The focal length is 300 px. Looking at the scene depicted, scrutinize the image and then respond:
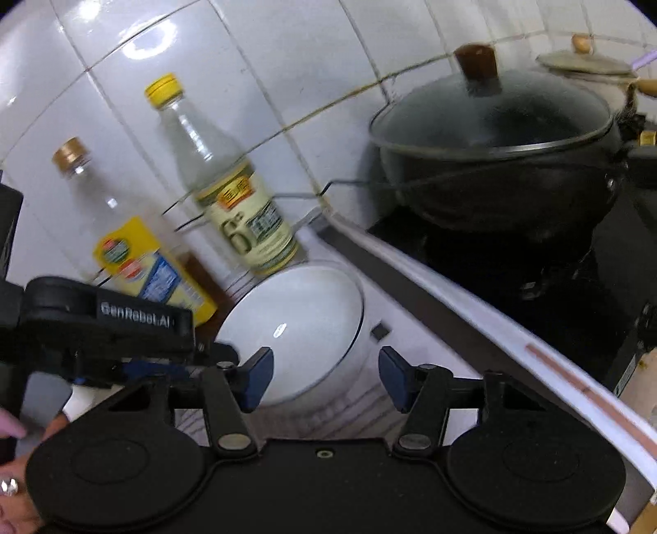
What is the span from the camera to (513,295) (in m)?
0.244

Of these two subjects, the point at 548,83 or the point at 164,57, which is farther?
the point at 164,57

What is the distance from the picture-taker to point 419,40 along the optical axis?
346mm

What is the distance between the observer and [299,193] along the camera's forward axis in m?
0.389

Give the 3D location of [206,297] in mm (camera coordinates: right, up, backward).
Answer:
(-123, -12, -301)

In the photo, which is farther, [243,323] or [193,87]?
[193,87]

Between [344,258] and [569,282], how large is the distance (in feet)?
0.826

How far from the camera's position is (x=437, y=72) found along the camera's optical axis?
384 millimetres

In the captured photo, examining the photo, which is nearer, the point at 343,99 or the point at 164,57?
the point at 164,57

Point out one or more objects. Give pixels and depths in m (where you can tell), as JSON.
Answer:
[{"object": "tiled wall", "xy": [288, 60], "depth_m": 0.296}, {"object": "dark stove", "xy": [554, 295], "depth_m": 0.239}, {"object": "glass lid", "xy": [493, 135]}]

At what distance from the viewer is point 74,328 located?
9.5 centimetres

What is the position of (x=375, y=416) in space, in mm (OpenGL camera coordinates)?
(35, -90, -196)

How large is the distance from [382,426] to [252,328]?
0.127 m

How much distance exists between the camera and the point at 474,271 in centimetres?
26.6

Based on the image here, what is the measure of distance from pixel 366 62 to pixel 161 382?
17.14 inches

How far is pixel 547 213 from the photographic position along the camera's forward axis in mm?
192

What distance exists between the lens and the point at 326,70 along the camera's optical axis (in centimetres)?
32.2

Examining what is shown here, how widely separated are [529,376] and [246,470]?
188 mm
